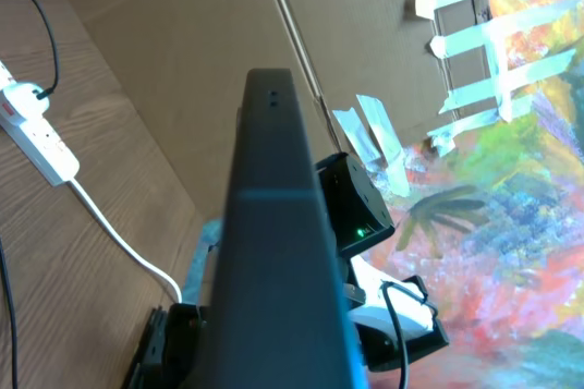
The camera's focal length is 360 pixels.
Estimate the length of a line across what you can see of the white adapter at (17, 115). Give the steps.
Actual size ≈ 6.2 cm
Edges: (4, 127), (37, 99)
Size in pixels = √((37 - 4)² + (127 - 99)²) = 43 px
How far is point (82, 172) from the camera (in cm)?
62.8
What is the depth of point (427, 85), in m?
0.873
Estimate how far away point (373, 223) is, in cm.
23.5
